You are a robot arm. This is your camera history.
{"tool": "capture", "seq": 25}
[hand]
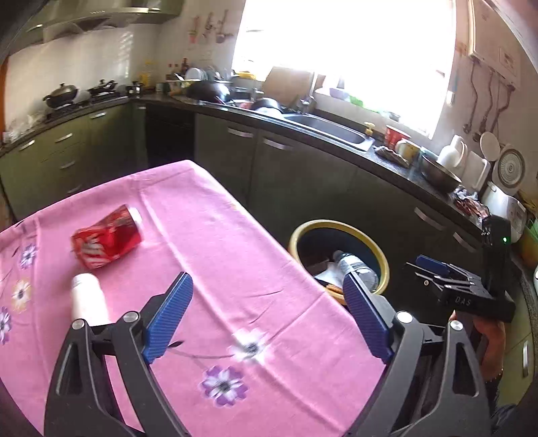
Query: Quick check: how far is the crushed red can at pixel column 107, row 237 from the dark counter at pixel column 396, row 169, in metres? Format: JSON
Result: {"value_m": 0.747}
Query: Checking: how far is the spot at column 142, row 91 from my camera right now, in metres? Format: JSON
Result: {"value_m": 1.341}
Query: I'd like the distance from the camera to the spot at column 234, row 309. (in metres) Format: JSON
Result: {"value_m": 0.228}
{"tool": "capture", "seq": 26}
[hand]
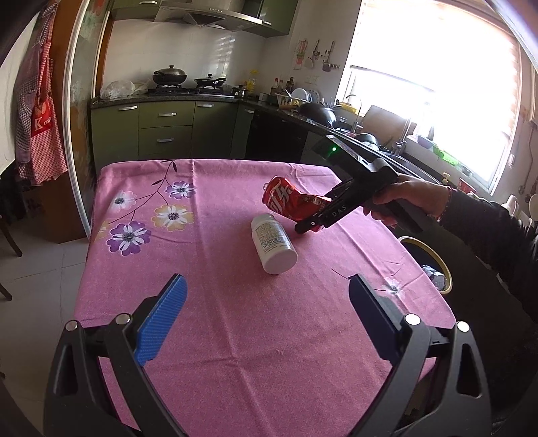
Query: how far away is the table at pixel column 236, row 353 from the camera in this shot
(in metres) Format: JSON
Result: {"value_m": 0.170}
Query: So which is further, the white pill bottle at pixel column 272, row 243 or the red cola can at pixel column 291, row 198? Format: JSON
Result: {"value": "red cola can"}
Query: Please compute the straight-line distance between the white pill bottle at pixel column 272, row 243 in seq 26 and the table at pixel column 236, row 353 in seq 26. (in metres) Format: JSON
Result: {"value_m": 0.134}
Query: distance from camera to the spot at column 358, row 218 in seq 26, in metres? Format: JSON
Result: {"value_m": 0.442}
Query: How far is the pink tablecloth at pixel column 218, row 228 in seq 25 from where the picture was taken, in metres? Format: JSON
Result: {"value_m": 0.333}
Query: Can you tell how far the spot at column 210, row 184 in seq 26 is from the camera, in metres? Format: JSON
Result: {"value_m": 0.410}
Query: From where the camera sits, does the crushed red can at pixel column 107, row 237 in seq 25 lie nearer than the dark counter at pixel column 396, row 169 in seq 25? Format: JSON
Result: {"value": true}
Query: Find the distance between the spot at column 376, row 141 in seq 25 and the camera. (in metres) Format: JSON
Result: {"value_m": 0.843}
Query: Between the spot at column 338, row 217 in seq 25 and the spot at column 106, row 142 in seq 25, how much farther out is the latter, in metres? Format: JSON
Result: {"value_m": 0.435}
